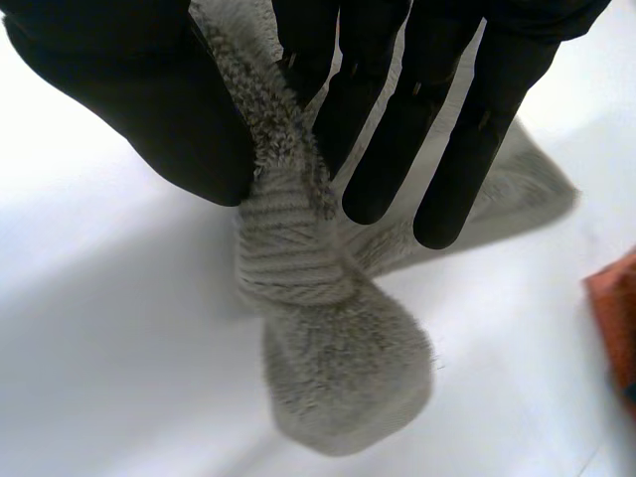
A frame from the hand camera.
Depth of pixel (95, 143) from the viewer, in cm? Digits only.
18.9

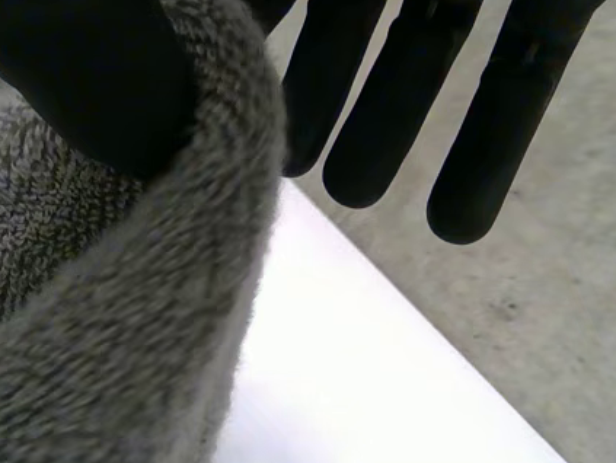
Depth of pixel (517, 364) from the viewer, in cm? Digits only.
61.3

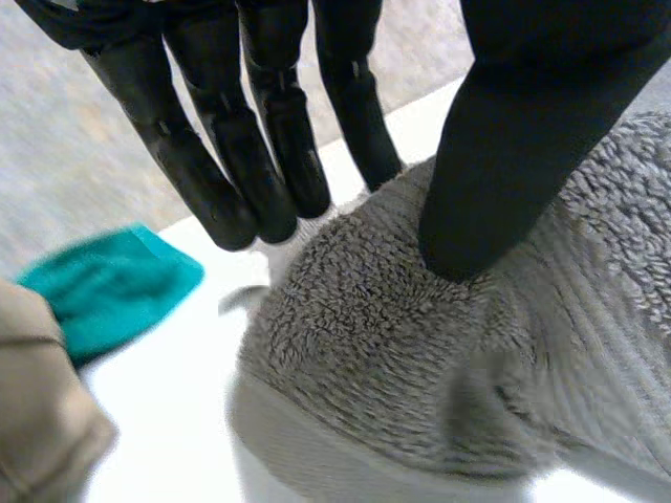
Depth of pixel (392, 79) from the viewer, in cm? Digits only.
59.5

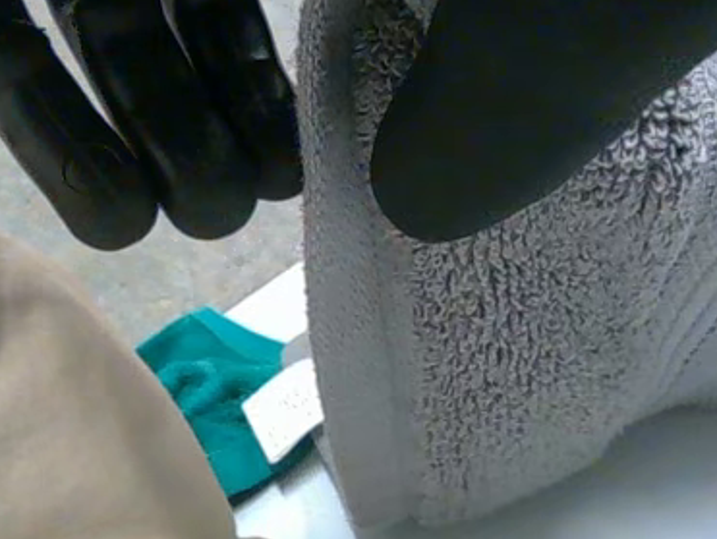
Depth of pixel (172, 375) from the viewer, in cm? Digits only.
37.0

